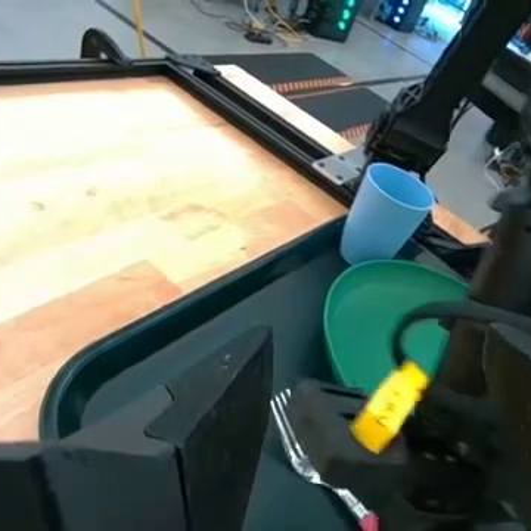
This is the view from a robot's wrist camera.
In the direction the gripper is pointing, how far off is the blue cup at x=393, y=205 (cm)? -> 38.4cm in the pointing direction.
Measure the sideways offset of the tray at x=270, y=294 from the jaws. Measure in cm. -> Estimate: 7.4cm left.
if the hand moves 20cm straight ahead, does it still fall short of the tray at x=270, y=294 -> Yes
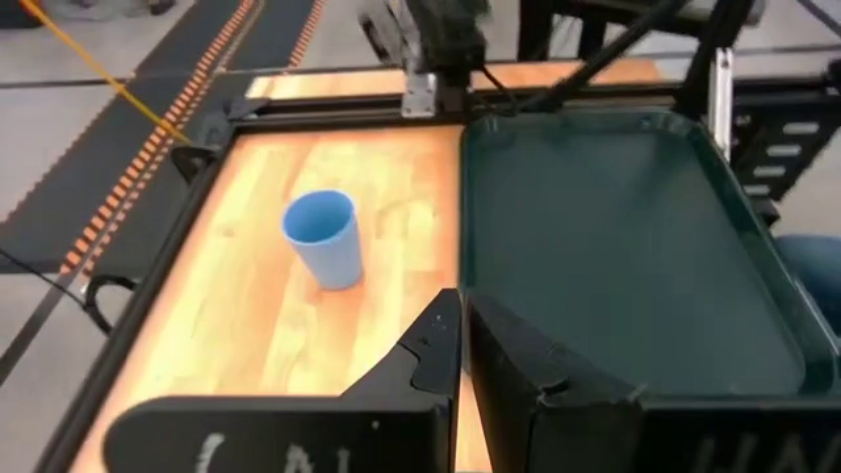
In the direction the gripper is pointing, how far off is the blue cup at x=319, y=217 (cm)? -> 35.0cm in the pointing direction.
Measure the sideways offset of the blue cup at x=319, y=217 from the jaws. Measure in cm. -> Estimate: 12.6cm left.
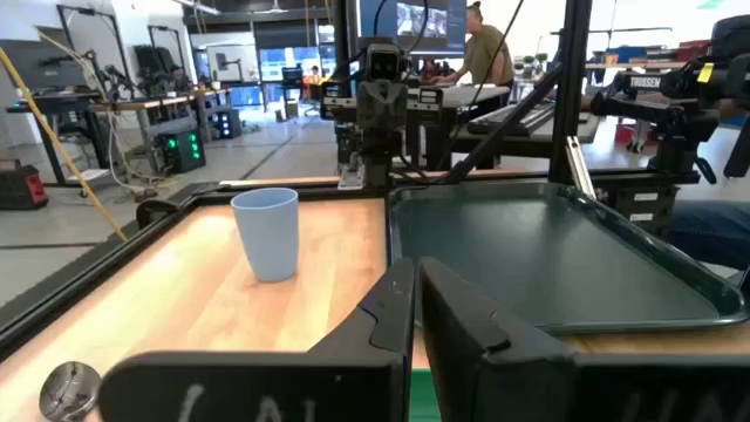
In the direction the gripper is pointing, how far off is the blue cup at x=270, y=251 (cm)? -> 31.8cm in the pointing direction.
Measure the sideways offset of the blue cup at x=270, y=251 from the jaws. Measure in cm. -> Estimate: 14.2cm left.
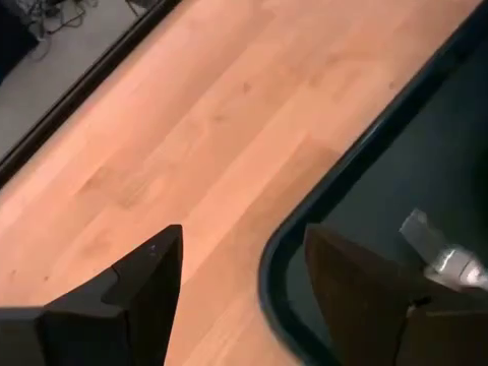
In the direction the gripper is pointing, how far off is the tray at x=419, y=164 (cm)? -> 18.3cm in the pointing direction.
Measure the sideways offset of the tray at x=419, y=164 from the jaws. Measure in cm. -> Estimate: 16.8cm right.
